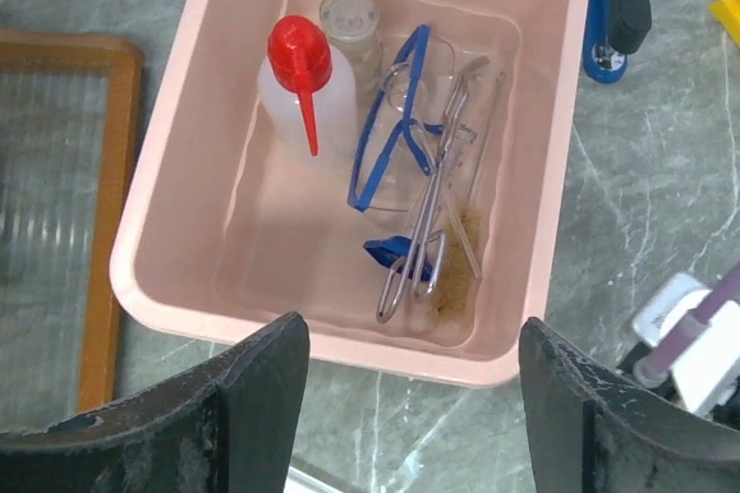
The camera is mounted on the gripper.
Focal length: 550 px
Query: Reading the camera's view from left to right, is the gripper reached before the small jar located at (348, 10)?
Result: no
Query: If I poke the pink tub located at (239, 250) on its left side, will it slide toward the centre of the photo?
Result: yes
